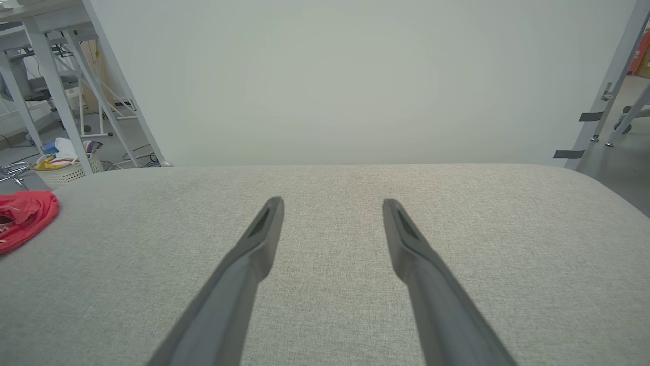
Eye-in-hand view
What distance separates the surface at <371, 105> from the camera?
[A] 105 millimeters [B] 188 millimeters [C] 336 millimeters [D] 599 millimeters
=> [D] 599 millimeters
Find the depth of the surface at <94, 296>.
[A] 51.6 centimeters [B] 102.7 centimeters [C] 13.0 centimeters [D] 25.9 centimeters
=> [D] 25.9 centimeters
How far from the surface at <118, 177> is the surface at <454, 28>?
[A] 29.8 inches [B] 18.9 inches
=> [A] 29.8 inches
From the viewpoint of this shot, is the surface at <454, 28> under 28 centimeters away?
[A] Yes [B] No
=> [B] No
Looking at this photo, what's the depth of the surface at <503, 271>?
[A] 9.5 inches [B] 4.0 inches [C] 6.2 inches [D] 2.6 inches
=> [A] 9.5 inches
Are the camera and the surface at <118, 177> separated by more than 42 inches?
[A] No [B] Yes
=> [A] No
